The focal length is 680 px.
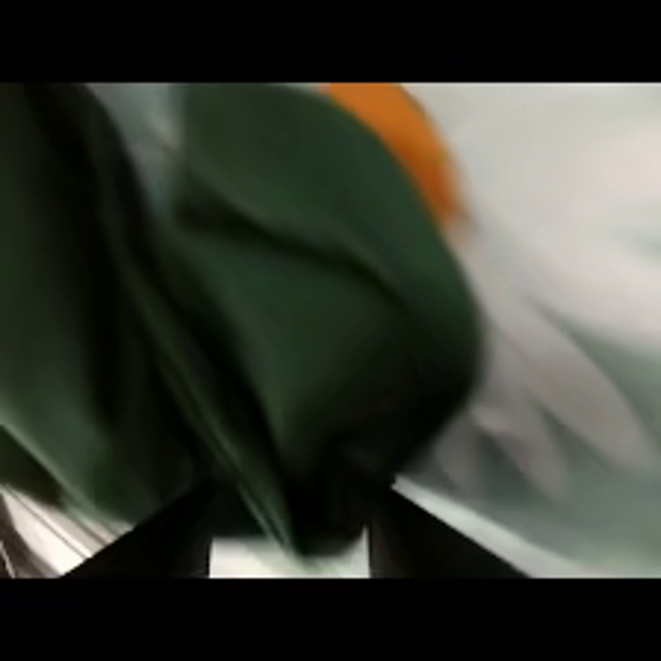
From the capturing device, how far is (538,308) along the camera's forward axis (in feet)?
0.345

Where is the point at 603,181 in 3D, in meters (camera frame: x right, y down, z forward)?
(0.041, -0.024, 0.088)

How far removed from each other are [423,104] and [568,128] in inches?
0.86

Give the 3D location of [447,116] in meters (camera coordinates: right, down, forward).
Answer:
(0.023, -0.037, 0.099)

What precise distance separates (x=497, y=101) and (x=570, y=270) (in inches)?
1.01

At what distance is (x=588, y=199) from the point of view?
0.293 feet

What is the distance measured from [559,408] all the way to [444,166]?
0.044 m

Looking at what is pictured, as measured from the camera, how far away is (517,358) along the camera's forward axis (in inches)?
4.47

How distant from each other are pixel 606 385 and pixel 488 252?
0.090 feet

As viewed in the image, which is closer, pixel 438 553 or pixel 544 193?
pixel 544 193

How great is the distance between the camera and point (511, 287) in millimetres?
107

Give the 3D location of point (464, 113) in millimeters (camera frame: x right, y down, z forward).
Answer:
(25, -36, 97)

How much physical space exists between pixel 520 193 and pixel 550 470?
52 millimetres

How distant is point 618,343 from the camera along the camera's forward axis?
3.90 inches

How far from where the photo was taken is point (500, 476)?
132 millimetres

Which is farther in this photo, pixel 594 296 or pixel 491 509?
pixel 491 509

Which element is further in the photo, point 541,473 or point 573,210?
point 541,473

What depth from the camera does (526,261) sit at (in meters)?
0.100

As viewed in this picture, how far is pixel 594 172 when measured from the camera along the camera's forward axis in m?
0.088

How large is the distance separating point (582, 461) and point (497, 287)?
0.112 ft

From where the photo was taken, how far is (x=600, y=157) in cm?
8.7
